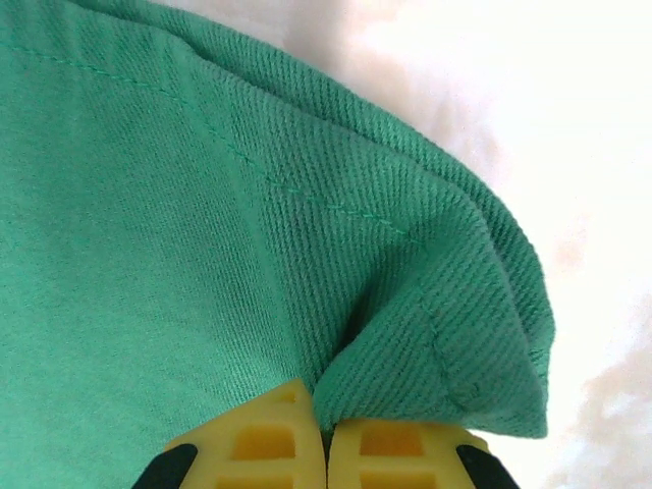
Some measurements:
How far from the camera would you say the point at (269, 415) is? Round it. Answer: 0.07 meters
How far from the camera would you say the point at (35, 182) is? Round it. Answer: 0.11 meters
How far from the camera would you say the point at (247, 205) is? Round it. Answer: 0.09 meters
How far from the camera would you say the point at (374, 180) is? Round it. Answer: 0.09 meters
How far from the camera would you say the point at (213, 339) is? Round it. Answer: 0.12 meters
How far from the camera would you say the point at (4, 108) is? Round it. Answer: 0.10 meters
